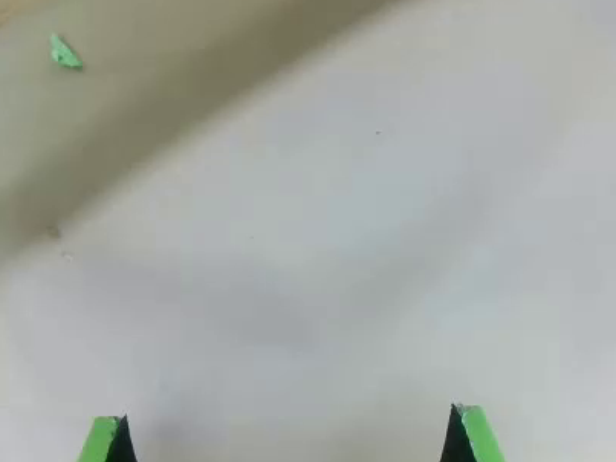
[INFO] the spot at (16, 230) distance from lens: 25.4 centimetres.
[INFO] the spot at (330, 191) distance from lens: 24.5 centimetres.
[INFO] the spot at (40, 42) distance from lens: 27.2 centimetres.
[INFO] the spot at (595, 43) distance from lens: 24.8 centimetres.
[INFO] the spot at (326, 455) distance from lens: 22.7 centimetres.
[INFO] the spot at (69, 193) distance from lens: 25.5 centimetres.
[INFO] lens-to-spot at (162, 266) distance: 24.5 centimetres.
